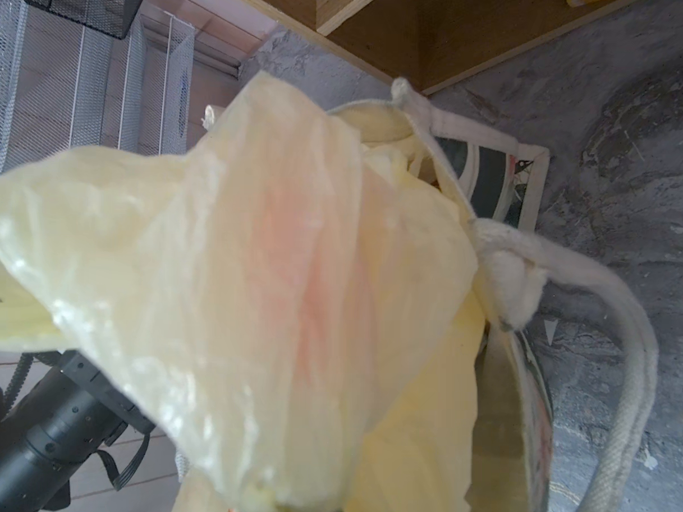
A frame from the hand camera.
The surface at (682, 475): more than 10 cm from the lens or not?
yes
Depth reading at the surface at (659, 213)? In cm, please.
30.2 cm
Quick one: depth of the surface at (562, 444)? In cm, please.
33.0 cm
Find the depth of the surface at (52, 84). In cm, please.
49.4 cm
